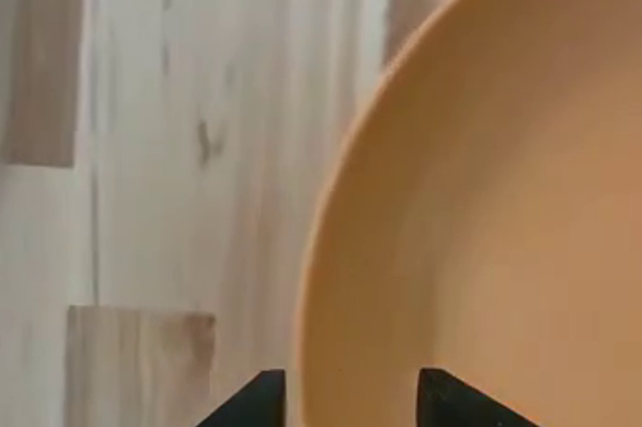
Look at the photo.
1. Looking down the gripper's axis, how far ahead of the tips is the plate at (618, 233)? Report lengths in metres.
About 0.093 m.
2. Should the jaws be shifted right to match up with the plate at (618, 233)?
Yes.
